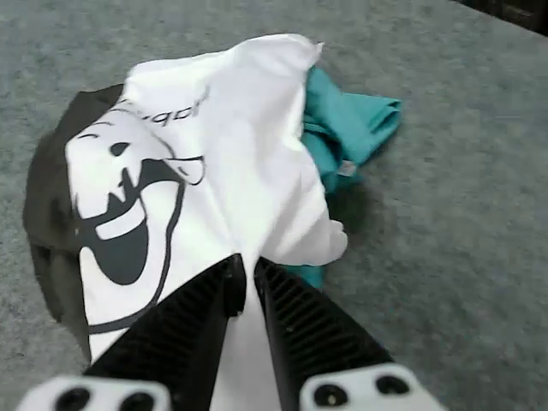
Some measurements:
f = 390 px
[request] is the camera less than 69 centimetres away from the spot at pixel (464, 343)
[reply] Yes
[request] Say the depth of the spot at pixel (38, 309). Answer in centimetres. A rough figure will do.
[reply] 29 centimetres
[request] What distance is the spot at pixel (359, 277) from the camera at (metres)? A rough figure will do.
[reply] 0.29 metres
